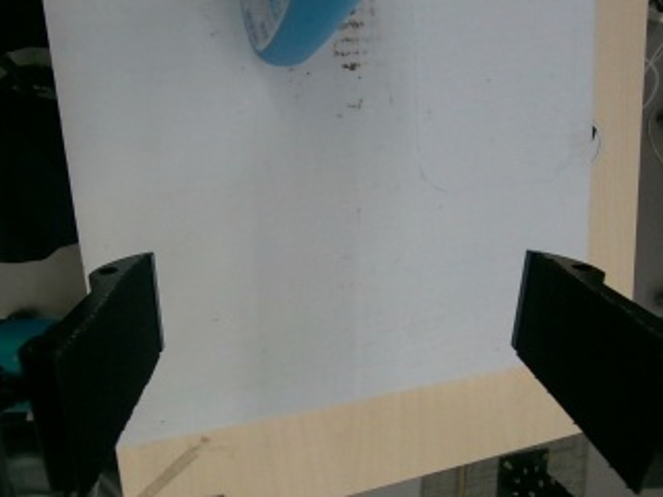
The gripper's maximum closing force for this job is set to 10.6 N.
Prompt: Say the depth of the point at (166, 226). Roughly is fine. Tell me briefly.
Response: I'd say 360 mm.

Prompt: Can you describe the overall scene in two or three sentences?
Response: A gripper's camera looks down on a pale, smudged surface edged with light wood. A blue object is partly cut off at the top, and the black jaws are spread wide on the left and right. Dark items and some clutter are visible beyond the edges of the board.

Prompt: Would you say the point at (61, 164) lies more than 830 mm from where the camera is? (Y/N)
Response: N.

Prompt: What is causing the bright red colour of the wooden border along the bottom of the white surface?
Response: The border isn't red; it's light tan.

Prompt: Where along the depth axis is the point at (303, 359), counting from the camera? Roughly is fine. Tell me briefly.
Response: That's 416 mm.

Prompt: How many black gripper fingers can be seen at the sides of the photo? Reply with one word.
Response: Two

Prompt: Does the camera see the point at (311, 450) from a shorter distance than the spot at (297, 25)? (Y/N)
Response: N.

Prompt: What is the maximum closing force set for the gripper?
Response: The maximum closing force is set to 10.6 N.

